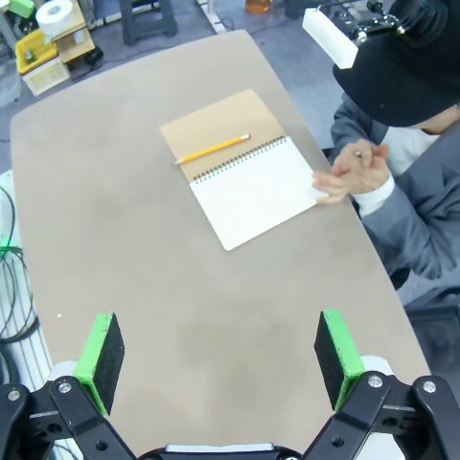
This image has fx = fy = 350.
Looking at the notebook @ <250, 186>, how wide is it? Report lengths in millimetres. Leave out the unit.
206
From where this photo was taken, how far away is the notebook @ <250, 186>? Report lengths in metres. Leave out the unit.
0.605
